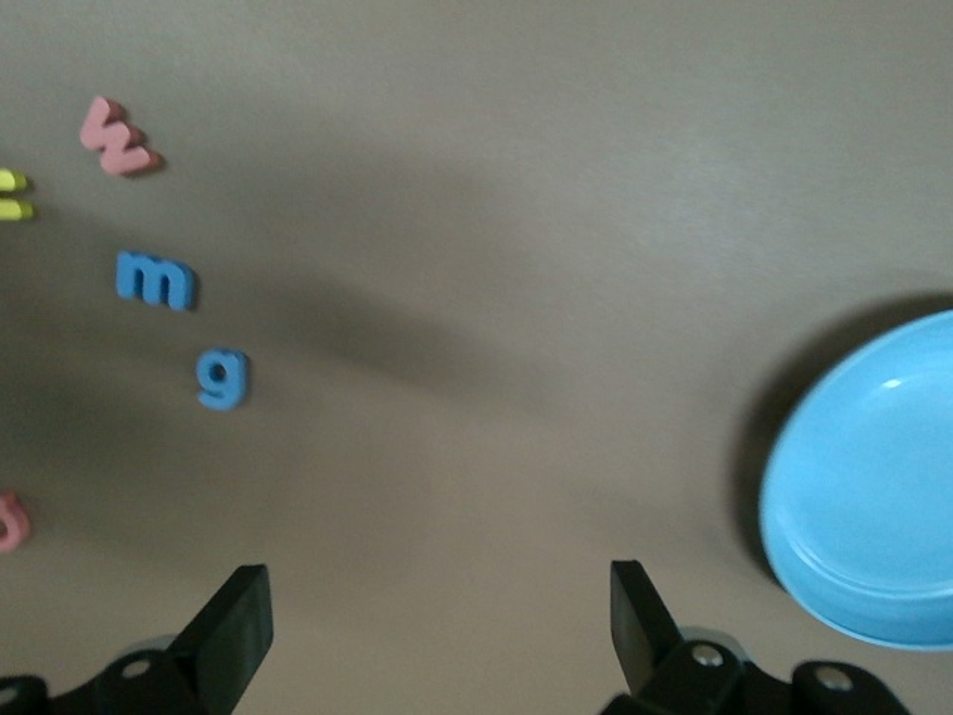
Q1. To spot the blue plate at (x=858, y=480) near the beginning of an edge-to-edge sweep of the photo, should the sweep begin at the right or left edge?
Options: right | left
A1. right

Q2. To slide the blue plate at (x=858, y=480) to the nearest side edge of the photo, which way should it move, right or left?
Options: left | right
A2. right

